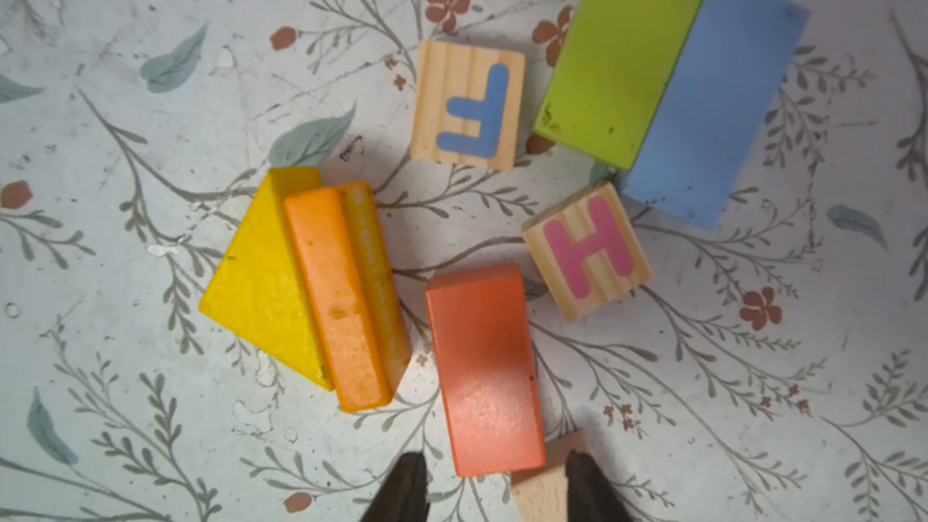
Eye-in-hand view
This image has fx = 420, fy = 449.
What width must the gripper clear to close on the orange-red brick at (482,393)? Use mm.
30 mm wide.
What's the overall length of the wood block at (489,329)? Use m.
Around 0.062 m long.
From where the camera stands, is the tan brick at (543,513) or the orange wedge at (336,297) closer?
Closer: the orange wedge
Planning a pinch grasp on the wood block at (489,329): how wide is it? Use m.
That'd be about 0.030 m.
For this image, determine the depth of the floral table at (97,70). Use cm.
12.8 cm.
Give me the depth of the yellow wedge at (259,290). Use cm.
It's roughly 11.0 cm from the lens.
